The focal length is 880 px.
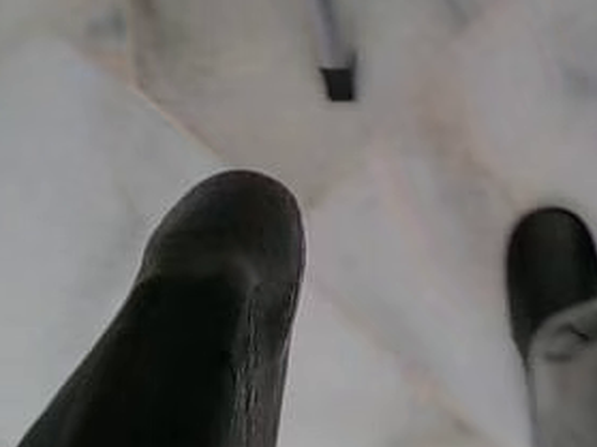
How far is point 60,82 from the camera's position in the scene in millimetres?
705

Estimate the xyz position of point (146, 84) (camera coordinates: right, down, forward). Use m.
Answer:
(-0.116, -0.108, 0.689)

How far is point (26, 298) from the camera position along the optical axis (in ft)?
2.342

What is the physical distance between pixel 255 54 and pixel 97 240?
0.624 ft

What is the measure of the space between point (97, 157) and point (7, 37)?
12.4 cm

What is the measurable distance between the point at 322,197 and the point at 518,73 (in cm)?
17.4

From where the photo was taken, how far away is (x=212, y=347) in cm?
7.3

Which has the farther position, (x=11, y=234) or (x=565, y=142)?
(x=11, y=234)

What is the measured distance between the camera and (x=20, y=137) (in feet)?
2.342

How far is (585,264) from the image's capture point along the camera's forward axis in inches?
23.66

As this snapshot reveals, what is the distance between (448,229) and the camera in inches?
25.13

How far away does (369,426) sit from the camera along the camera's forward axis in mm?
653

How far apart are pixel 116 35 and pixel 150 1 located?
0.038 meters

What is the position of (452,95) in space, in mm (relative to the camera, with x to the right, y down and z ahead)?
(116, -95, 636)

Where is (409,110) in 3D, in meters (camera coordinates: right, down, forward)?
(0.084, -0.084, 0.643)

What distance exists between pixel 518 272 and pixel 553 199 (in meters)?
0.060

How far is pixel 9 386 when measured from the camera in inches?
28.25

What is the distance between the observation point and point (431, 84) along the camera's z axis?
63.9 centimetres

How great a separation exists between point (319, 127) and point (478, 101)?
12.1cm
